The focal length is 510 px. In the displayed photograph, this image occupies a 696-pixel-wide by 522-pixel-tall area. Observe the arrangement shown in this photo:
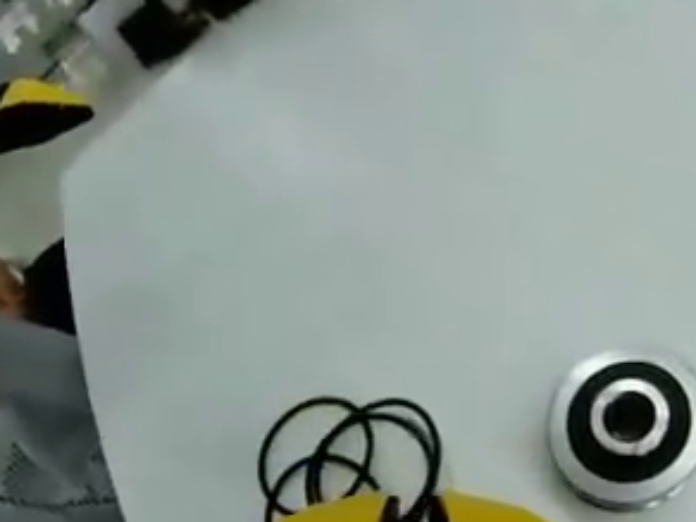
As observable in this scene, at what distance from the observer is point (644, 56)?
0.198m

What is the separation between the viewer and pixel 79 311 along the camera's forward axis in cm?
28.5

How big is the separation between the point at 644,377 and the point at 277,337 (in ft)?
0.439

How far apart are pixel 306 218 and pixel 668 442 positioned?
178mm

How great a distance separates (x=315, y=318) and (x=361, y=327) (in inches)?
0.84

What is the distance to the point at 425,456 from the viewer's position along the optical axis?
0.141 m

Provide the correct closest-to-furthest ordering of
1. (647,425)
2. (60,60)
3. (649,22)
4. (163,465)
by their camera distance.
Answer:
(647,425) < (163,465) < (649,22) < (60,60)

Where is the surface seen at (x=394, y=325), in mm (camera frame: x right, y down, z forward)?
(16, 23, 174)

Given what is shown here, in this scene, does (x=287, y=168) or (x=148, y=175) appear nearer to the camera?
(x=287, y=168)

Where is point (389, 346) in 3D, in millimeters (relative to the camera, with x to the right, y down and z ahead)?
(14, 29, 170)

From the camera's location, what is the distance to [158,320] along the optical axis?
0.239 meters

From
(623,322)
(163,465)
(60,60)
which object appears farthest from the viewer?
(60,60)

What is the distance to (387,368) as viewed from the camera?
0.165m

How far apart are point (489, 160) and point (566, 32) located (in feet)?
0.349

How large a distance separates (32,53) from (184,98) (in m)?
4.649

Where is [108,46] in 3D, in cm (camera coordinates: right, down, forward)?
(-166.5, -141.1, 292.1)

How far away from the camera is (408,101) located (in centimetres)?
25.4

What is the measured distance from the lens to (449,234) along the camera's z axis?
0.615 feet

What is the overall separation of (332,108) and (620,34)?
0.550 feet

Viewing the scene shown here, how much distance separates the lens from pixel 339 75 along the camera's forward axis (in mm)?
307

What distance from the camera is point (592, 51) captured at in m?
0.216

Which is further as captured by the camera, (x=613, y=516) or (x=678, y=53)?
(x=678, y=53)

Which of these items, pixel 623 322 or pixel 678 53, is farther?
pixel 678 53
